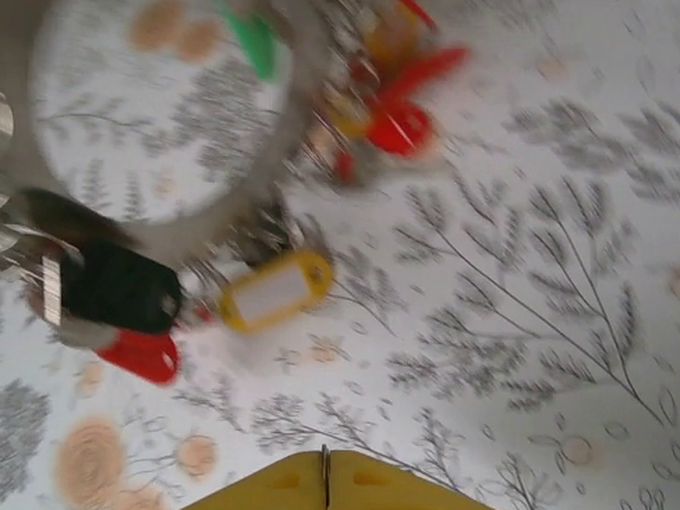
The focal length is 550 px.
> Looking at this photo, what's the depth of the point at (383, 347)?
A. 21.1 centimeters
B. 75.4 centimeters
C. 39.8 centimeters
D. 11.1 centimeters
A
> Looking at this photo, what's the depth of the point at (269, 399)?
A. 21.9 centimeters
B. 10.4 centimeters
C. 4.9 centimeters
A
> Looking at this photo, what's the depth of the point at (255, 507)?
A. 7.0 centimeters
B. 11.6 centimeters
A
